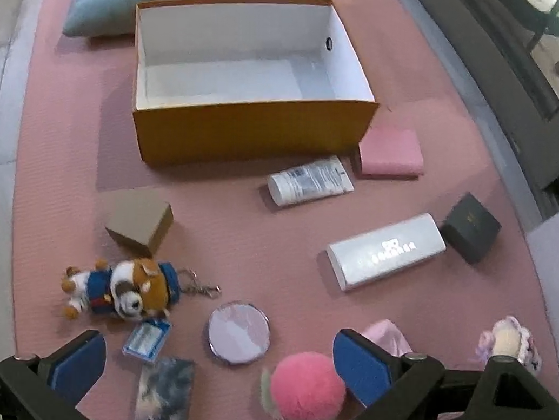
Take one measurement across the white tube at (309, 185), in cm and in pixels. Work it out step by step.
Physical size ≈ 4.5 cm
Endpoints: (304, 165), (313, 199)
Size in pixels = sqrt((313 - 304)^2 + (199 - 165)^2) = 35 px
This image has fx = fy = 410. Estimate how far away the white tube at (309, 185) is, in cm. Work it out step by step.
Depth = focal length * physical size / size in pixels = 410 * 4.5 / 35 = 52.7 cm
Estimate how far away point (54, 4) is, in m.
0.616
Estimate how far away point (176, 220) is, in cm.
48.7
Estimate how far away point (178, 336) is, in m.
0.444
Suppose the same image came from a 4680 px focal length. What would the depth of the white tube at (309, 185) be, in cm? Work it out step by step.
Depth = focal length * physical size / size in pixels = 4680 * 4.5 / 35 = 601.7 cm
